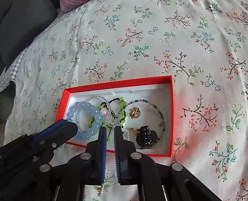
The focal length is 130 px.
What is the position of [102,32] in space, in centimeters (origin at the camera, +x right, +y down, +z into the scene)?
(-5.0, -17.0, 29.5)

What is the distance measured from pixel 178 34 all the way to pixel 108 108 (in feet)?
0.637

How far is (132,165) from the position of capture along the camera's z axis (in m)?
0.076

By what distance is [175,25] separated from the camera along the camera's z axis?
0.227m

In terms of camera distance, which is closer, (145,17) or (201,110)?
(201,110)

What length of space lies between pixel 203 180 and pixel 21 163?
205 mm

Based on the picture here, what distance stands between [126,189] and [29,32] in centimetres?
91.2

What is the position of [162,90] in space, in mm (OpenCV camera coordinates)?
(49, -12, 161)

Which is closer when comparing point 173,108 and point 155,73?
point 173,108

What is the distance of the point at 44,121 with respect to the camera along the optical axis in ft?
0.914

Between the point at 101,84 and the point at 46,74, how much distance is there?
10.97 inches

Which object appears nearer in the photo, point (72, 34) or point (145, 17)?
point (145, 17)

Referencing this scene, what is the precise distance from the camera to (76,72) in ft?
0.960

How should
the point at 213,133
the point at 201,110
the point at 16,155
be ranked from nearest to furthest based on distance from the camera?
the point at 16,155 < the point at 213,133 < the point at 201,110

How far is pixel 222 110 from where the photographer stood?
14.7 centimetres

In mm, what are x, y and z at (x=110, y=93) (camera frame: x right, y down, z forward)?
(-19, -10, 193)

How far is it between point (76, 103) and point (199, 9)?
32.3cm

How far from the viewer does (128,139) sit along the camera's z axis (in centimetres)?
16.0

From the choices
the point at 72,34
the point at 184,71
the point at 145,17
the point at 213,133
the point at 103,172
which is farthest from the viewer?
the point at 72,34

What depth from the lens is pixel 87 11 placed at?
0.346 metres

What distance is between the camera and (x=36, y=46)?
0.474m

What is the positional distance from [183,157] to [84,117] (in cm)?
15.6

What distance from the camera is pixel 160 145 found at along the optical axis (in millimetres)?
138
